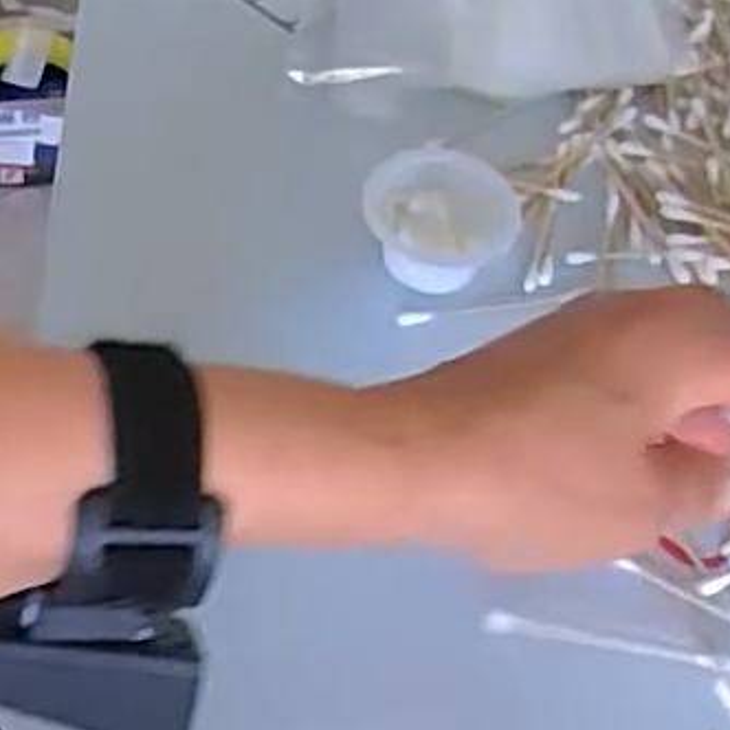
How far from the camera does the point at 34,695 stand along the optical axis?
324mm

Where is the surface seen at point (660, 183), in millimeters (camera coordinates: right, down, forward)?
(113, -70, 512)

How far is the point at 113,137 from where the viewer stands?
606 millimetres

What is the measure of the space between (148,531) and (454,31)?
0.936ft

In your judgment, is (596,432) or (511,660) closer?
(596,432)

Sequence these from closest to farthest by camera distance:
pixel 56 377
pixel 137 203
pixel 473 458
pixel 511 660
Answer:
pixel 56 377 < pixel 473 458 < pixel 511 660 < pixel 137 203

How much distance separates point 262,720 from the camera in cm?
38.9

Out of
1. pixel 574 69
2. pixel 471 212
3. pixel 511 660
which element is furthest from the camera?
pixel 574 69

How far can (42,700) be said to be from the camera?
1.065 feet

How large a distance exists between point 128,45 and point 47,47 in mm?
458

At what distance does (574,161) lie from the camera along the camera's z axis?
0.51m

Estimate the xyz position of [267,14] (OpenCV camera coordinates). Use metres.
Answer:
(-0.043, -0.154, 0.566)

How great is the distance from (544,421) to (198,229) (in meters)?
0.34

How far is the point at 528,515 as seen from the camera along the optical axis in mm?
319

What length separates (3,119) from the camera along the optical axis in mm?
1030

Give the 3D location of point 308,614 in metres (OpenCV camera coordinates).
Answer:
(-0.017, 0.074, 0.401)

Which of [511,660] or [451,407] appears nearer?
[451,407]

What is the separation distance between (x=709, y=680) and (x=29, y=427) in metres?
0.22

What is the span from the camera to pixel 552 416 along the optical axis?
32.2 centimetres

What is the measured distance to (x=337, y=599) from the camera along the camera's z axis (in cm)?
40.3

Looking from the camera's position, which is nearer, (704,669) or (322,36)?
(704,669)

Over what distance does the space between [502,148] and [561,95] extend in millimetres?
32

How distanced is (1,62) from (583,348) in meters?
0.78
